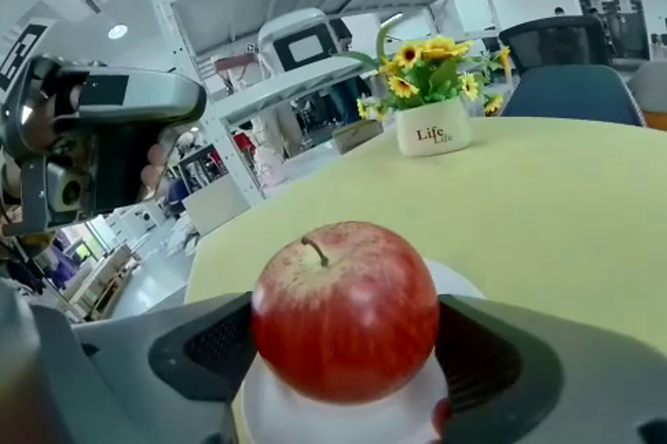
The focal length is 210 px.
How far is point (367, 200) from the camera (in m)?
0.264
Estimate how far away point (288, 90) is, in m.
0.650
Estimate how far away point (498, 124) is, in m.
0.312
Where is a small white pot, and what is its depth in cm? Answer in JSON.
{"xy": [436, 136], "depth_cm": 28.5}
